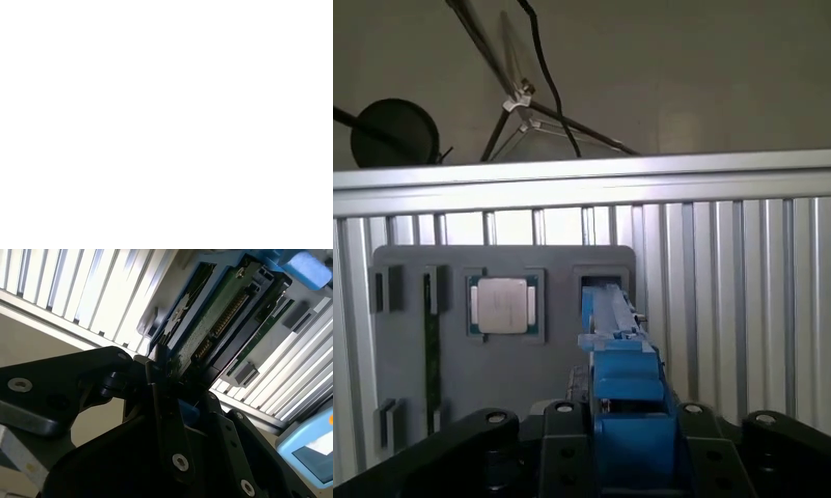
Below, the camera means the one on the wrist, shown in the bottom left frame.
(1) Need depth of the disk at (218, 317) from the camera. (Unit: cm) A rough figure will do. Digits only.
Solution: 11
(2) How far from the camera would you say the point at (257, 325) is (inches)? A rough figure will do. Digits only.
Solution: 4
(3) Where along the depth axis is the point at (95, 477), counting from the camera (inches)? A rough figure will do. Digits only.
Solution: 2
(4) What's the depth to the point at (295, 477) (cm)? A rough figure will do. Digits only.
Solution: 9
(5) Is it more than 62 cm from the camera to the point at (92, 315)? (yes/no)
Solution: No.
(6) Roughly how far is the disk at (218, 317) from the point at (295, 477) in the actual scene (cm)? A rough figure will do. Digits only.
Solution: 8
